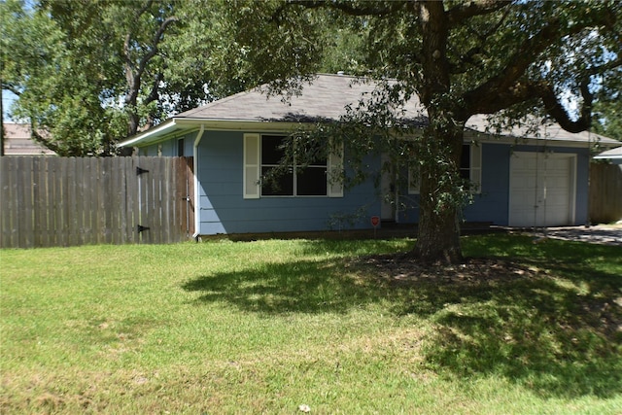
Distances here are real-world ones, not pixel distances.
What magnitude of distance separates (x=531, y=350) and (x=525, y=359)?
0.24 m

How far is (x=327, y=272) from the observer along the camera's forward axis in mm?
8086

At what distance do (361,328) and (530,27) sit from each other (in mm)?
5523

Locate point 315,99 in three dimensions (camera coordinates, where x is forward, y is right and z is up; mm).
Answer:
(13484, 119, 2930)

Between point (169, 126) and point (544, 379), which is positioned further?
point (169, 126)

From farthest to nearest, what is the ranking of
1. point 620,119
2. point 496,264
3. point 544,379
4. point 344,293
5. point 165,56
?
point 165,56 > point 620,119 > point 496,264 > point 344,293 > point 544,379

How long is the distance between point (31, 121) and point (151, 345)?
17.9m

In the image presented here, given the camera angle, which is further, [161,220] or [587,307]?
[161,220]

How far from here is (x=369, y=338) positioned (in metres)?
5.27

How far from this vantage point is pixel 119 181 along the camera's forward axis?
11.0m

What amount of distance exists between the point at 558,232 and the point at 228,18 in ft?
35.4

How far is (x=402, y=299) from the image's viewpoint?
6.53 metres

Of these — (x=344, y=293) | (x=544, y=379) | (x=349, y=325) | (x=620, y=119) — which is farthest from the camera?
(x=620, y=119)

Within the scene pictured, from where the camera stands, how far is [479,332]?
554cm

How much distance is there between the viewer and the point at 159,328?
17.8ft

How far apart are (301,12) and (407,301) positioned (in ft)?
21.3

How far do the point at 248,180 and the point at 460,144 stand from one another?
18.0ft

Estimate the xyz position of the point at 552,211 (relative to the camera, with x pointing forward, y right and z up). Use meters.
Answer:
(16.38, 7.96, -0.13)

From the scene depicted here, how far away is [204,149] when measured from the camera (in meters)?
11.4

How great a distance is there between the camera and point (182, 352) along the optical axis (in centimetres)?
479

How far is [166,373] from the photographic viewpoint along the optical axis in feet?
14.2

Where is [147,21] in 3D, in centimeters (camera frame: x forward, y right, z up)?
(2211, -729, 827)
